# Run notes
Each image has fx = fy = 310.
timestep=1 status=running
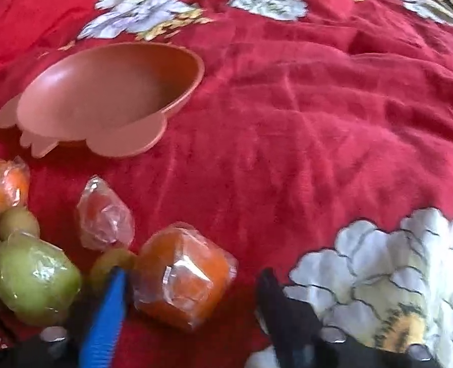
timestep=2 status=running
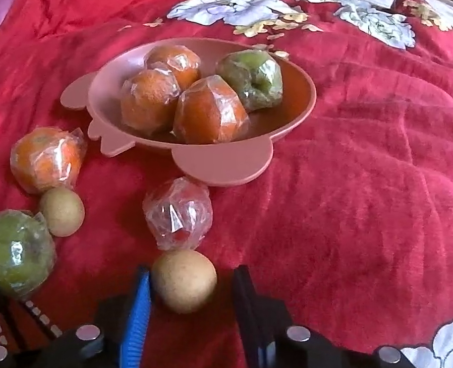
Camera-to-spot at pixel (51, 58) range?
Around 28.9cm
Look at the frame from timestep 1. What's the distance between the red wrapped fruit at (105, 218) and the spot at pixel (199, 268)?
Around 5.5cm
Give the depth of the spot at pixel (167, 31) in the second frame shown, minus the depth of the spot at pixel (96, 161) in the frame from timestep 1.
9.1cm
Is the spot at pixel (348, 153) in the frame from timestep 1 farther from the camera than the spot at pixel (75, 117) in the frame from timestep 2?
No
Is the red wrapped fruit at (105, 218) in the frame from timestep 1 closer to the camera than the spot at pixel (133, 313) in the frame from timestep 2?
No
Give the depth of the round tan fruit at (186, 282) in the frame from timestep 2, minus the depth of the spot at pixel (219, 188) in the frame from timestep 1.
-4.9cm
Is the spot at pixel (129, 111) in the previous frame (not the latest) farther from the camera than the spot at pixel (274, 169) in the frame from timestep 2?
Yes
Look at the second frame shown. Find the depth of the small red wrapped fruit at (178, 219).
Around 12.2cm
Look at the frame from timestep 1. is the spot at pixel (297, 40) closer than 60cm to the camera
Yes
